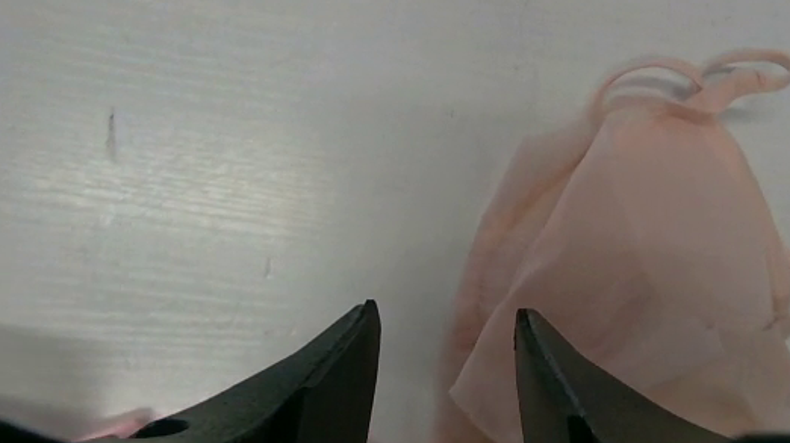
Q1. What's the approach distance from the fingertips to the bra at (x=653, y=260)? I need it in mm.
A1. 41

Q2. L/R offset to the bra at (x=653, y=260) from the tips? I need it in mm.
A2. 66 right

